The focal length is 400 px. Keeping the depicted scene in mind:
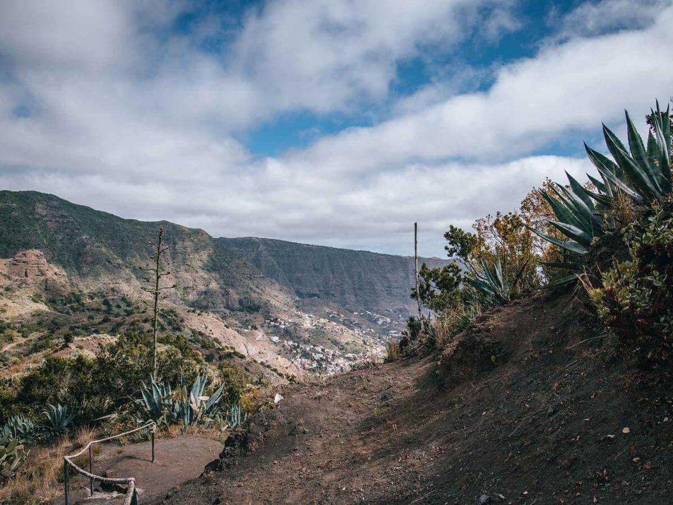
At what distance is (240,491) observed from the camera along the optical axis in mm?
6144

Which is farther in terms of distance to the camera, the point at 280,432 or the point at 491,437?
the point at 280,432

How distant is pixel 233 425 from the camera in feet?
42.6

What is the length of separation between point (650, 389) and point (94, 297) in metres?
77.1

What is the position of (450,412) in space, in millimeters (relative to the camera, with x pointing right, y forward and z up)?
(1692, 5915, -2367)

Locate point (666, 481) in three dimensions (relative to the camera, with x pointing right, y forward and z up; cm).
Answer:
(218, 263, -151)

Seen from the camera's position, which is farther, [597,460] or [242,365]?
[242,365]

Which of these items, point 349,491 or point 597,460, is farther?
point 349,491

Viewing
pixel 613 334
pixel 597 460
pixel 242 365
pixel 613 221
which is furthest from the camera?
pixel 242 365

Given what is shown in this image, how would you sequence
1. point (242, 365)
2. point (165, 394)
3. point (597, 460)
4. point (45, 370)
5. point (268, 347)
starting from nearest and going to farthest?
point (597, 460), point (165, 394), point (45, 370), point (242, 365), point (268, 347)

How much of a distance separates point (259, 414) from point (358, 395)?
203 cm

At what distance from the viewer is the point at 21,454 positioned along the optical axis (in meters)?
10.1

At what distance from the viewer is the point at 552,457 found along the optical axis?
3520 millimetres

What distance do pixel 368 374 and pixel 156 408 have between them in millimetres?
7041

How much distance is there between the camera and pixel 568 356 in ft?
16.6

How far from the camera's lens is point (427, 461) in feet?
15.9

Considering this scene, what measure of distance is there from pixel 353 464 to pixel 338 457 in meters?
0.51

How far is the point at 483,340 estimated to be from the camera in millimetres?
6681

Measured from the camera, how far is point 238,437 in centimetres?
762

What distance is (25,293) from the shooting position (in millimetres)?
57817

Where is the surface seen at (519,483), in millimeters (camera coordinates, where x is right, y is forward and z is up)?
(1605, 3506, -2030)

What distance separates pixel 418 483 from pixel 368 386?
4125mm

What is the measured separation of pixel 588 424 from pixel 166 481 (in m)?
7.93
